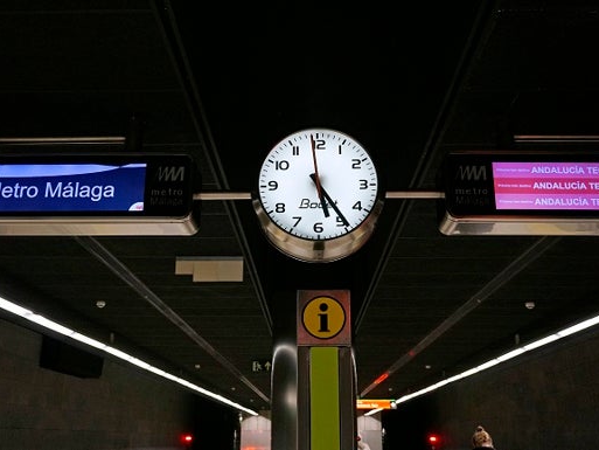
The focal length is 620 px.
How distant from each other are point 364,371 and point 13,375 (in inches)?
378

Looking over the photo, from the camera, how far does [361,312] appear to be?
9174 millimetres

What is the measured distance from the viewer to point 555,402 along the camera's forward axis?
973 centimetres

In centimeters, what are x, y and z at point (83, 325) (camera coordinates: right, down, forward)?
(-315, 146, 918)

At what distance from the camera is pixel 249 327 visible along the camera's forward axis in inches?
397

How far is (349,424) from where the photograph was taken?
3338 millimetres

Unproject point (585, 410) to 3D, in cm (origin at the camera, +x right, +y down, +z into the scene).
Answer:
(404, 262, 862)

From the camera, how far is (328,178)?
2.95 meters

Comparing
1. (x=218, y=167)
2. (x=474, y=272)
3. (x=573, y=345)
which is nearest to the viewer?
(x=218, y=167)

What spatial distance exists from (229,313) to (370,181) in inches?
251

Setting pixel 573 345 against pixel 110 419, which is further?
pixel 110 419

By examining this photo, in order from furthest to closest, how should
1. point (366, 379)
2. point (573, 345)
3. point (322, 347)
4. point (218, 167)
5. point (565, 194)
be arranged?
1. point (366, 379)
2. point (573, 345)
3. point (218, 167)
4. point (322, 347)
5. point (565, 194)

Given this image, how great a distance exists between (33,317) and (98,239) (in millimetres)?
3052

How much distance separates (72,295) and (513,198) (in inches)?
252

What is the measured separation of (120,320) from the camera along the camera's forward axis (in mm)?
9439

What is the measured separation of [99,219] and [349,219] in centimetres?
113

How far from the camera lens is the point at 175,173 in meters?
2.88

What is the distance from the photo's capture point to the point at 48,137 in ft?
11.8

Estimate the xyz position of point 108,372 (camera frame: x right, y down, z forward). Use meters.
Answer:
(-3.67, 2.83, 12.07)

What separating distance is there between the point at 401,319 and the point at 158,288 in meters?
3.86

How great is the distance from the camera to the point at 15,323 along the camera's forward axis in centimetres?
817

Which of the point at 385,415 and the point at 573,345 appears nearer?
the point at 573,345

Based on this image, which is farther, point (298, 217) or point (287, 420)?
point (287, 420)
